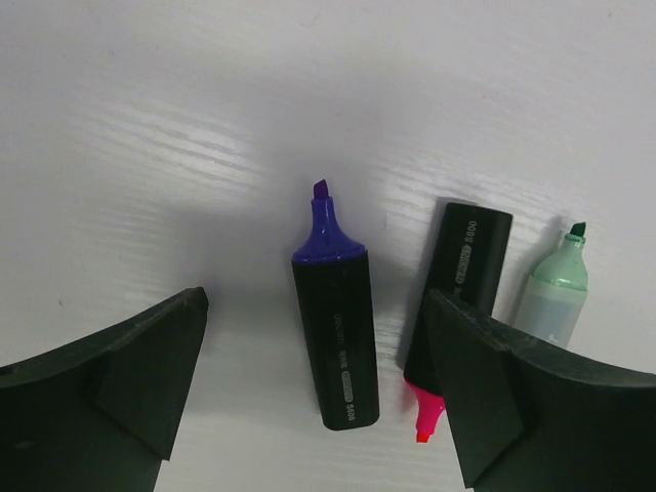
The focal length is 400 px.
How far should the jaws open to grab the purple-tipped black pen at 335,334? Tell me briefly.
About 2.6 cm, judging by the image.
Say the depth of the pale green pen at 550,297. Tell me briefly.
Roughly 15.4 cm.
